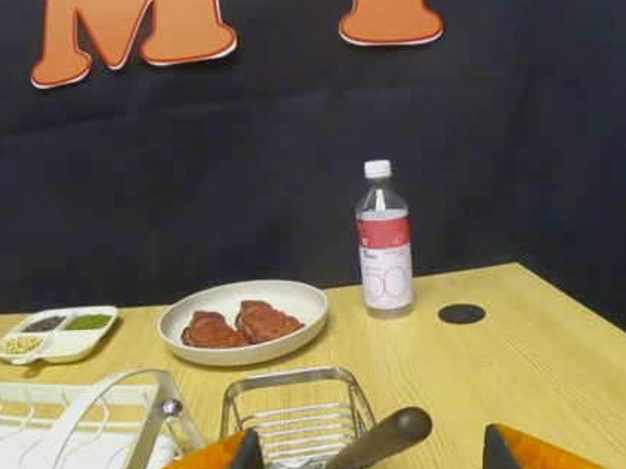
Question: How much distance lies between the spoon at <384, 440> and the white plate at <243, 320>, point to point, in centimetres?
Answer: approximately 41.6 cm

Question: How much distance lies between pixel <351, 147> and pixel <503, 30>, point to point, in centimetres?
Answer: approximately 31.2 cm

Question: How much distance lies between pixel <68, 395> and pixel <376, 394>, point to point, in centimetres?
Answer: approximately 23.8 cm

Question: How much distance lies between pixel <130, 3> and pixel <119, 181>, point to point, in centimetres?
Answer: approximately 31.5 cm

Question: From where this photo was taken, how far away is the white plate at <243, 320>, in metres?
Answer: approximately 0.526 m

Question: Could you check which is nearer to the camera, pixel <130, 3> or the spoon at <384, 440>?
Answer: the spoon at <384, 440>

